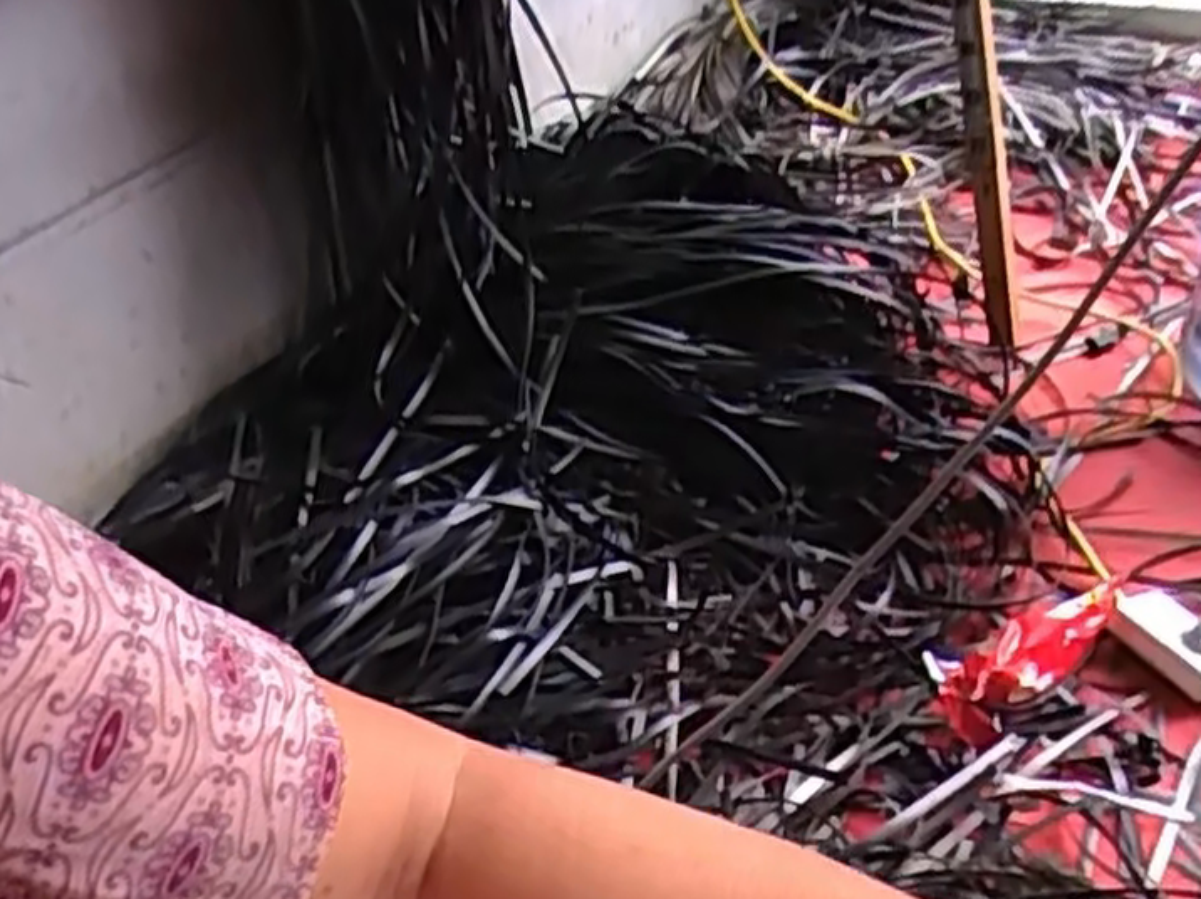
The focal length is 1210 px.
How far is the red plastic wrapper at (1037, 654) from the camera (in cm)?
98.3
